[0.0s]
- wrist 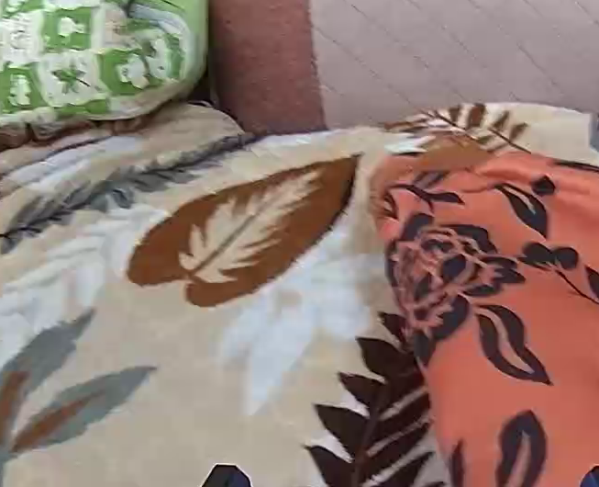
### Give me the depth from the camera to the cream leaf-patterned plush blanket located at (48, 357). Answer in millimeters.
273 millimetres

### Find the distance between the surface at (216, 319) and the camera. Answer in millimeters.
282 millimetres

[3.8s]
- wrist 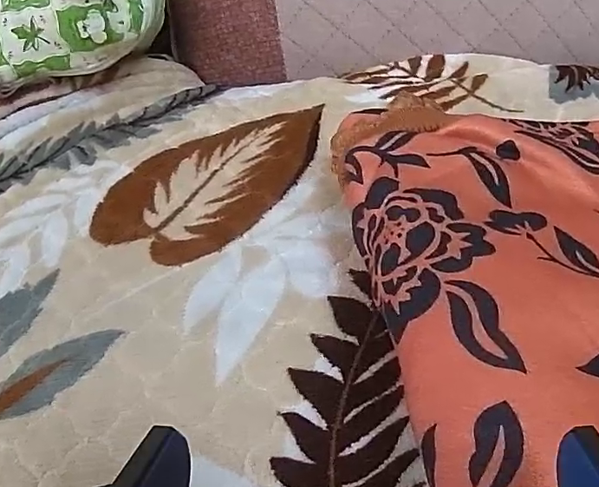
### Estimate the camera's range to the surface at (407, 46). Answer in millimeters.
428 millimetres

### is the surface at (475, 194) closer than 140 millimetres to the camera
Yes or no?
No

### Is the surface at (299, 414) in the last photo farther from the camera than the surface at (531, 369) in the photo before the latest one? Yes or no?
Yes

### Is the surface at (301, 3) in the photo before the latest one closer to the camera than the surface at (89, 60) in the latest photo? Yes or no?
No

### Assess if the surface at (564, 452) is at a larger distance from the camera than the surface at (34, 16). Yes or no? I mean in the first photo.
No

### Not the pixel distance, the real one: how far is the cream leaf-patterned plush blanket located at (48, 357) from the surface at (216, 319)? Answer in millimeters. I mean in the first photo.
95 millimetres

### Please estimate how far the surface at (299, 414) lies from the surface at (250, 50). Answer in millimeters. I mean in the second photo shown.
334 millimetres

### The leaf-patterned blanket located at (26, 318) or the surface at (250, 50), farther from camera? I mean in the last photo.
The surface at (250, 50)

